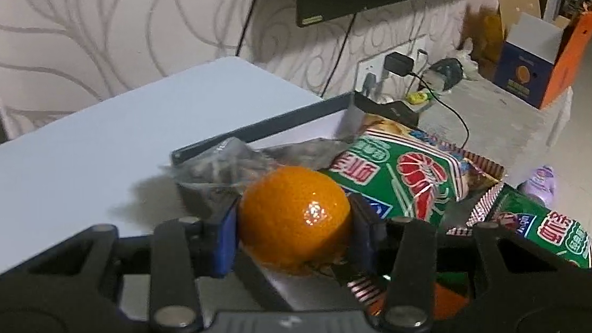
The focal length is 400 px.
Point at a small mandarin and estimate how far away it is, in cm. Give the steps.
Location: (292, 215)
Opposite edges: (239, 218), (350, 218)
Span in pixels = 350 − 239 = 111 px
Physical span ≈ 3.7 cm
Depth = focal length × physical span ÷ span in pixels = 400 × 3.7 ÷ 111 = 13.3 cm
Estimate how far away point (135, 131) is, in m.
0.346
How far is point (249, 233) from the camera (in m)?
0.127
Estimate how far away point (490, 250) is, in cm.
7.6
